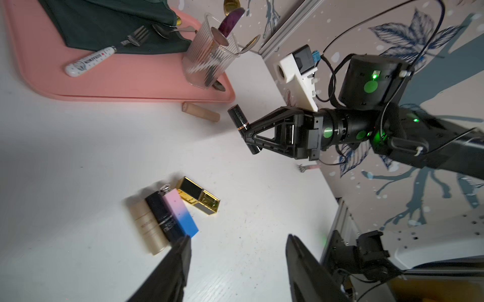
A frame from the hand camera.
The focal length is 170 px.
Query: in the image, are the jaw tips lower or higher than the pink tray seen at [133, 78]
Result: Lower
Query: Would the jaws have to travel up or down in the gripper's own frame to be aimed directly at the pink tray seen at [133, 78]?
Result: Up
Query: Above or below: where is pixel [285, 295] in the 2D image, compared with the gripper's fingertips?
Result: Below
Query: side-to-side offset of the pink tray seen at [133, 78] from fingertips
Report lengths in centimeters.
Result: Left by 18.4 cm
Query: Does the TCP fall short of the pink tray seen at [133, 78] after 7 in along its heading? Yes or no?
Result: Yes
